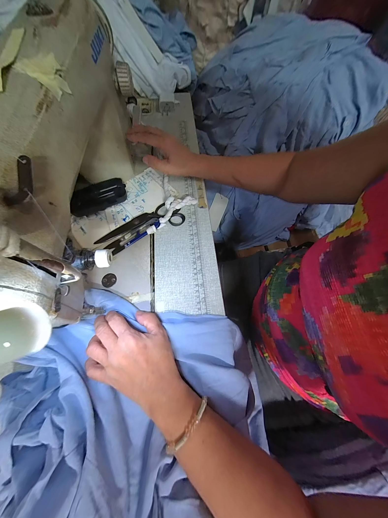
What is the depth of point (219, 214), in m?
0.569
